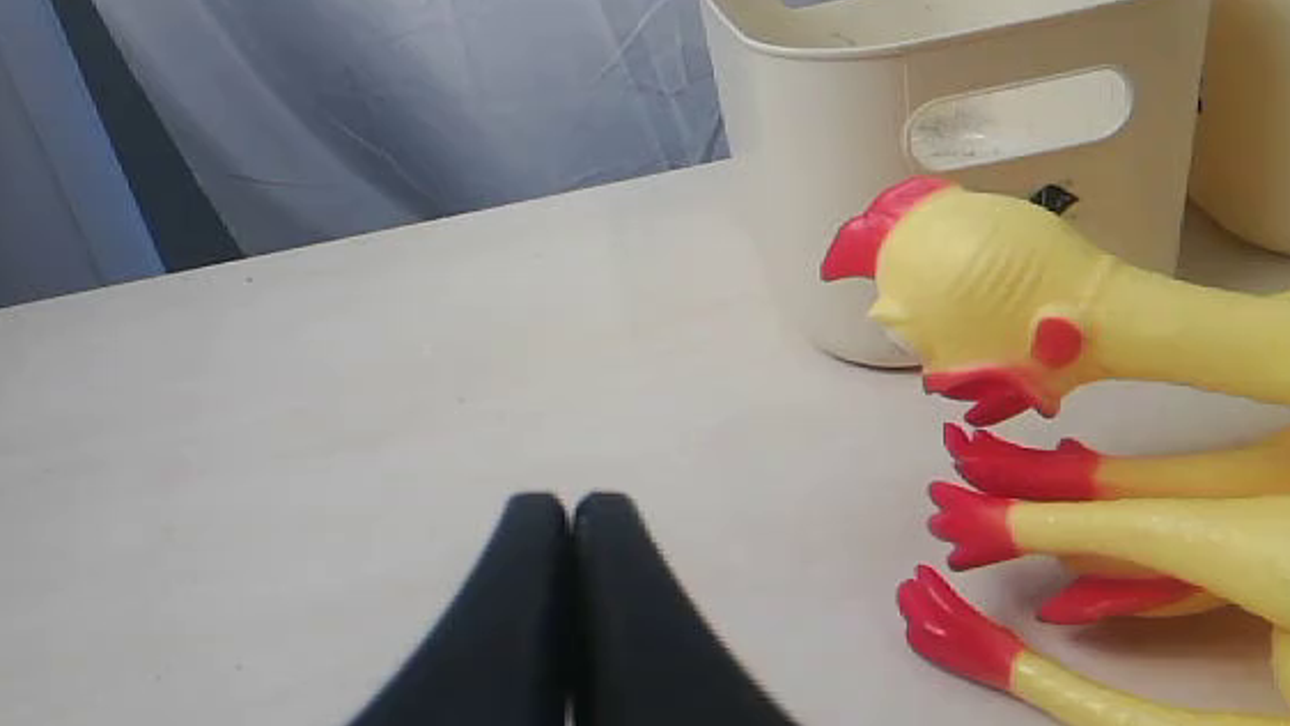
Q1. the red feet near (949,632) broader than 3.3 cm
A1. no

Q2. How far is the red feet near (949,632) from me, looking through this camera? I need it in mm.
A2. 322 mm

